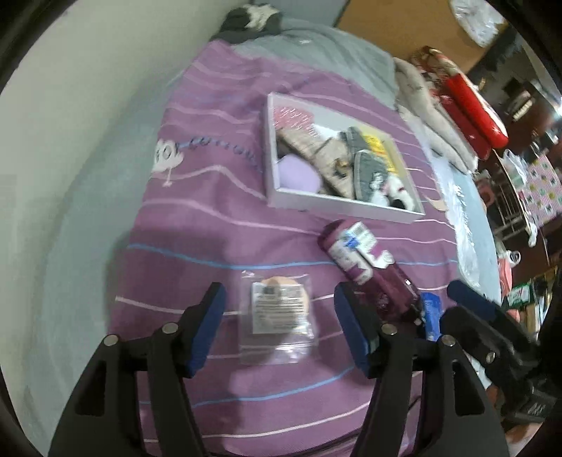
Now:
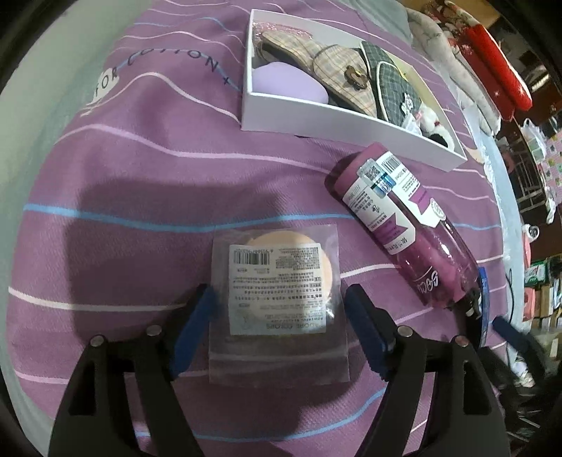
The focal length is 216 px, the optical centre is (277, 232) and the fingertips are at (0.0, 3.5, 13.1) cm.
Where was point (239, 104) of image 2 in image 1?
[263, 183]
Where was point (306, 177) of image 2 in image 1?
[306, 239]
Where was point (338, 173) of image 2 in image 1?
[326, 235]
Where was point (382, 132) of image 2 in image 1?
[355, 208]
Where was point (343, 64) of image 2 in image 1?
[334, 157]
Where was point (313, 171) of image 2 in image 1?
[310, 234]
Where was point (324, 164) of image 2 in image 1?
[317, 229]
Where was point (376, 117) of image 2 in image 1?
[351, 199]
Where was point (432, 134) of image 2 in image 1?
[395, 199]
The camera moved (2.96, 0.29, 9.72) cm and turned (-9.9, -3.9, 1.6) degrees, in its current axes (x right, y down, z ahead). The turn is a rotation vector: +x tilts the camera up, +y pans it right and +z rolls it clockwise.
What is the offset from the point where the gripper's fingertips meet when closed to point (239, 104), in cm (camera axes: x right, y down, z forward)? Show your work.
In image 1: (263, 183)
Lens distortion: too large to triangulate
Estimated depth ≈ 14.5 cm
Right of the camera ≈ -3.0 cm
Down from the camera ≈ -9.9 cm
From the fingertips = (right, down, depth) - fingertips = (-3.0, -9.9, 14.5) - (0.0, 3.5, 13.1) = (-3.0, -13.4, 1.4) cm
Is that point where the fingertips would close? no
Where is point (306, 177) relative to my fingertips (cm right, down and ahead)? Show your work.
In image 1: (306, 239)
Lens distortion: too large to triangulate
Estimated depth ≈ 14.7 cm
Right of the camera = (x - centre x) * depth / focal length = (306 - 277) * 14.7 / 216 = 2.0 cm
Down from the camera = (y - centre y) * depth / focal length = (177 - 232) * 14.7 / 216 = -3.7 cm
From the fingertips = (right, down, depth) - fingertips = (2.0, -3.7, 14.7) - (0.0, 3.5, 13.1) = (2.0, -7.2, 1.6) cm
Is that point where the fingertips would close? no
